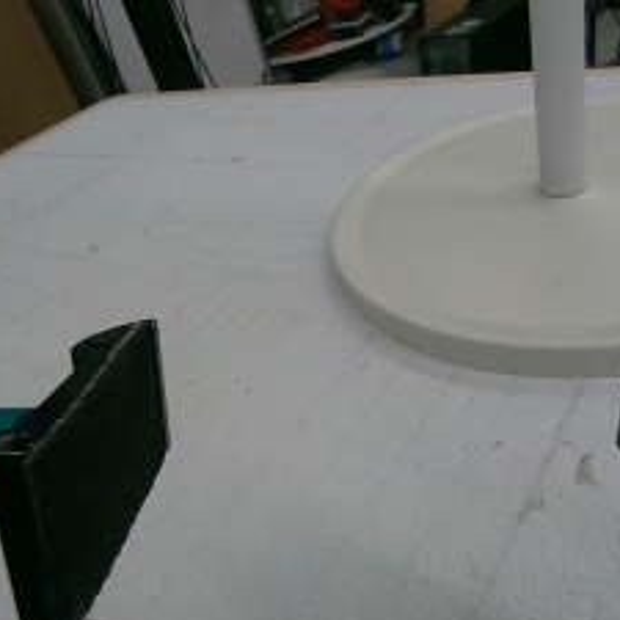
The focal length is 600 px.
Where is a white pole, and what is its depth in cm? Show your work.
Pixel: (555, 48)
Opposite edges: (535, 99), (582, 98)
Size in the image = √((582 − 535)² + (99 − 98)²) = 47 px
Real size ≈ 1.7 cm
Distance from the camera = focal length × real size ÷ size in the image = 600 × 1.7 ÷ 47 = 21.7 cm
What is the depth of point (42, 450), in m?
0.064
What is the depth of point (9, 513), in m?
0.063
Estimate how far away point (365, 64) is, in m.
2.572
